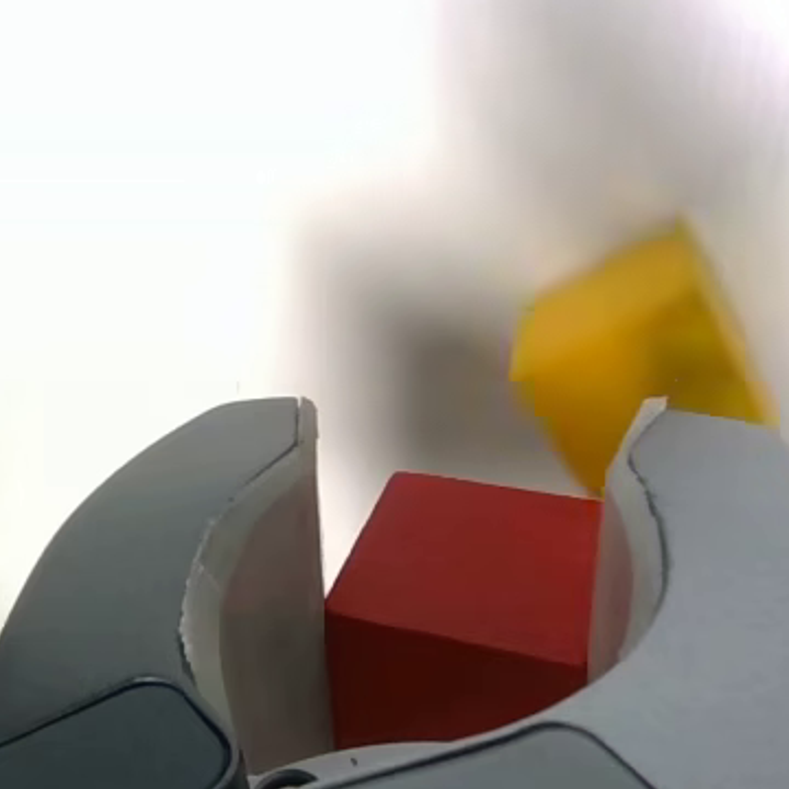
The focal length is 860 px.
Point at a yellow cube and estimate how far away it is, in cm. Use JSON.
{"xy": [627, 334], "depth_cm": 16.6}
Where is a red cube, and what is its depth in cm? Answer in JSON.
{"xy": [459, 608], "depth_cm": 12.7}
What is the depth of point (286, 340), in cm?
23.4
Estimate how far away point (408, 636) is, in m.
0.124
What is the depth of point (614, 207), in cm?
19.2
